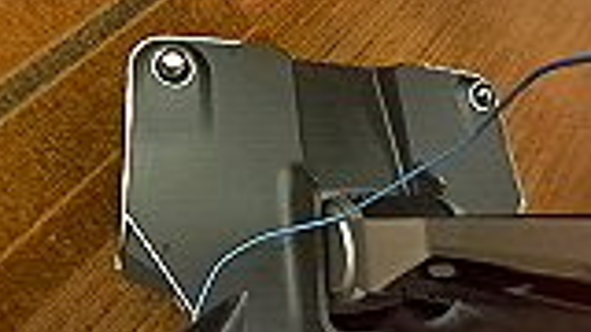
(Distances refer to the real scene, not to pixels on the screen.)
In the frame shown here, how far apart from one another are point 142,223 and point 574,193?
1281 millimetres

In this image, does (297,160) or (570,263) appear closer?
(570,263)

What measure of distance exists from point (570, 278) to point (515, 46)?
1.194m

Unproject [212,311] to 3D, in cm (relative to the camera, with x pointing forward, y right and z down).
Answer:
(9.8, -2.4, 4.3)

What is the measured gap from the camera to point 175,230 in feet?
1.292

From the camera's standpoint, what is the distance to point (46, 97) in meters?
0.642

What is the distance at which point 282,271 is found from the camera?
1.348 feet

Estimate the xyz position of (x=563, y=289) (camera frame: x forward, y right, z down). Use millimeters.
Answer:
(194, 154, 71)

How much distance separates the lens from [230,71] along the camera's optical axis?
470 mm

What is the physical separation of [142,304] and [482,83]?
77.0 cm

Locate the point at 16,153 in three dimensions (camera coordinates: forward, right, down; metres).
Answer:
(0.616, -0.519, -0.024)

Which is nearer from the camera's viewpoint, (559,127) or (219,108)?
(219,108)

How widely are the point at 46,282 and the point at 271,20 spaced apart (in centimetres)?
73.6

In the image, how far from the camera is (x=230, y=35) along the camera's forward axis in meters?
0.789

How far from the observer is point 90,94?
0.666 meters

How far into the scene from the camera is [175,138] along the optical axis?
0.422m

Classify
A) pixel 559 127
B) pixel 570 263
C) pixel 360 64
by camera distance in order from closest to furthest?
pixel 570 263 < pixel 360 64 < pixel 559 127

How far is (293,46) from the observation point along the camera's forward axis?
846 mm

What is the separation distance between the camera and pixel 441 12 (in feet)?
3.427

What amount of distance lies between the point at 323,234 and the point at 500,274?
7.75 inches

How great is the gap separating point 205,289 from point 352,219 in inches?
7.16

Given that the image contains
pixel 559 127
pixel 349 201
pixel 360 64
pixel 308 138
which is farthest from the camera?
pixel 559 127

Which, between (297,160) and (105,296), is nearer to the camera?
(297,160)
